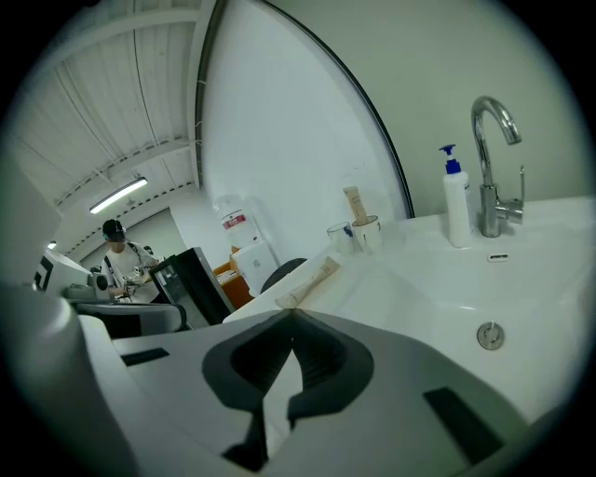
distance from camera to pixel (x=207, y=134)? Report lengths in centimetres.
From where the picture was taken, pixel (x=207, y=134) is about 137.2 cm away.
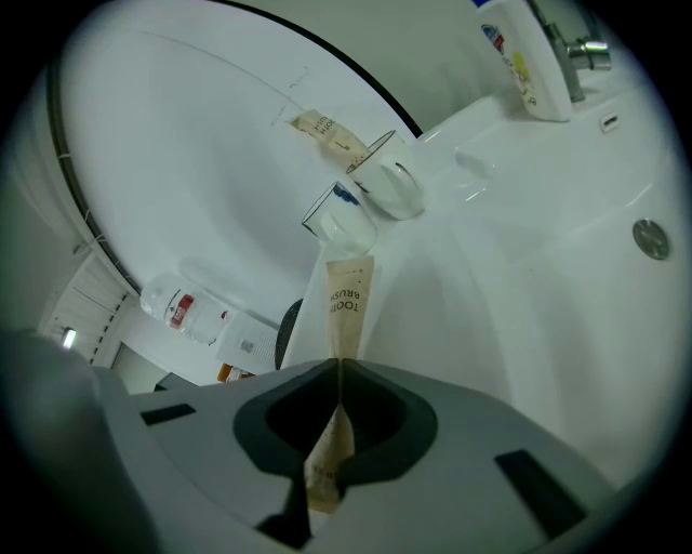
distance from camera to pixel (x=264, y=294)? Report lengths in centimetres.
From where the picture was taken, pixel (x=264, y=294) is about 63.5 cm away.
